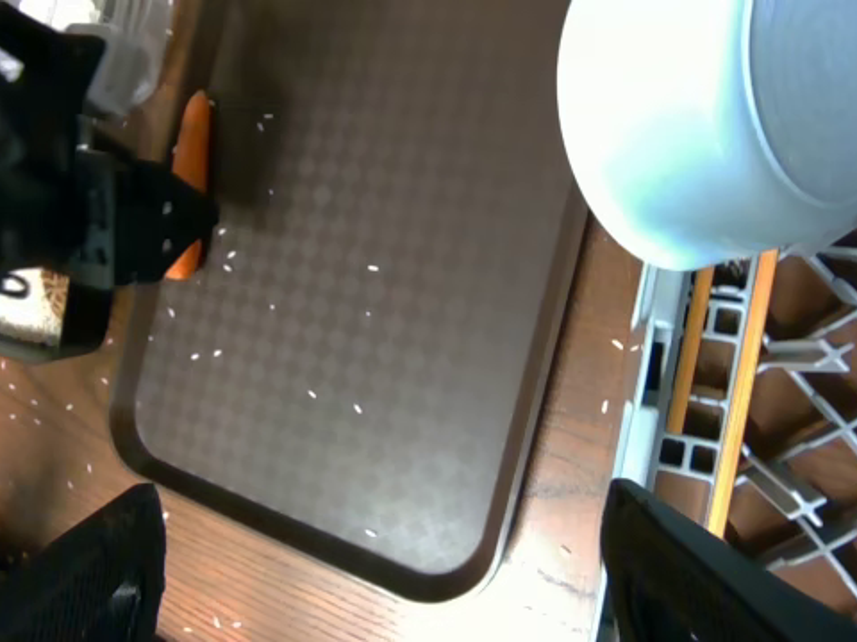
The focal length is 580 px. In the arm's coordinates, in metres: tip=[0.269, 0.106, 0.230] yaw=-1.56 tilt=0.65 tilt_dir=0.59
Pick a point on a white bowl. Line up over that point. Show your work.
White bowl: at (738, 98)
Spot straight below the gripper: (560, 423)
Offset right in the image ≈ 0.066 m
Offset up in the image ≈ 0.098 m
Image right, in the arm's axes = (cos(yaw), sin(yaw)) = (cos(-1.56), sin(-1.56)) = (0.011, -1.000)
Image up, in the arm's axes = (-sin(yaw), cos(yaw)) = (1.000, 0.011)
Move = offset right × image right + offset up × image up = 0.066 × (0.011, -1.000) + 0.098 × (1.000, 0.011) = (0.099, -0.065) m
New position = tip + move = (0.269, 0.106) + (0.099, -0.065) = (0.368, 0.041) m
Distance to move = √(0.099² + (-0.065)²) = 0.118 m
Lined up already (within 0.02 m)? 0.118 ≥ 0.02, so no
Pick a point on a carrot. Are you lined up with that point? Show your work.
Carrot: at (190, 161)
Spot straight below the gripper: (560, 423)
Offset right in the image ≈ -0.243 m
Offset up in the image ≈ 0.175 m
Image right, in the arm's axes = (cos(yaw), sin(yaw)) = (cos(-1.56), sin(-1.56)) = (0.011, -1.000)
Image up, in the arm's axes = (-sin(yaw), cos(yaw)) = (1.000, 0.011)
Move = offset right × image right + offset up × image up = -0.243 × (0.011, -1.000) + 0.175 × (1.000, 0.011) = (0.172, 0.245) m
New position = tip + move = (0.269, 0.106) + (0.172, 0.245) = (0.441, 0.351) m
Distance to move = √(0.172² + 0.245²) = 0.299 m
Lined up (within 0.02 m)? 0.299 ≥ 0.02, so no
